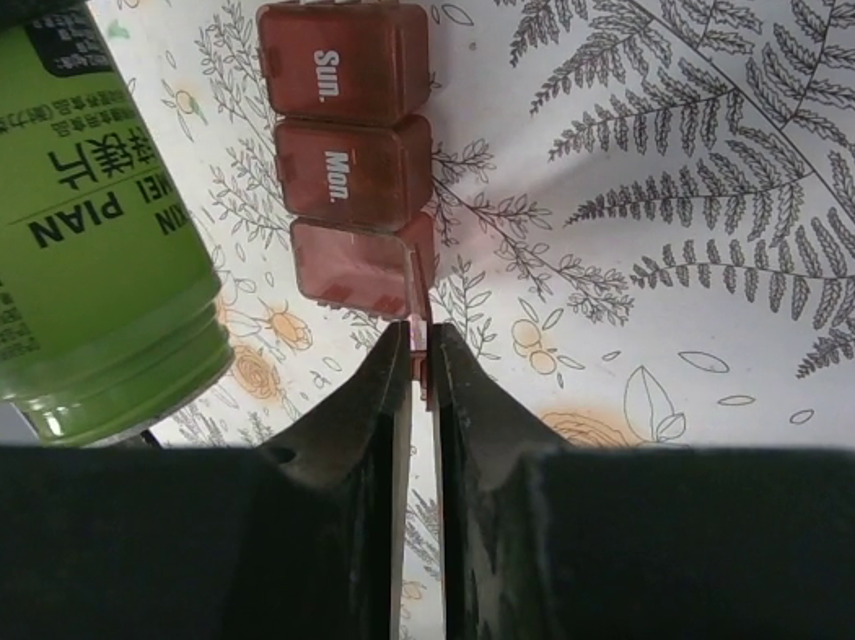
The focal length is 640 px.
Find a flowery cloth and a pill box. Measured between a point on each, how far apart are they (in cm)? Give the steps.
Flowery cloth: at (683, 111), depth ~ 14.3 cm
Pill box: at (339, 62), depth ~ 15.6 cm
Gap in the image plane ~ 8.0 cm
Depth gap = 15.6 - 14.3 = 1.3 cm
Distance = sqrt(gap in the image plane**2 + depth gap**2) = sqrt(8.0**2 + 1.3**2) = 8.1 cm
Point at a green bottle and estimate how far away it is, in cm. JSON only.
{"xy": [52, 251], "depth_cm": 10.7}
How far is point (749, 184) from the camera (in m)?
0.143
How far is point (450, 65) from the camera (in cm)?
16.7
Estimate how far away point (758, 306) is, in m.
0.153
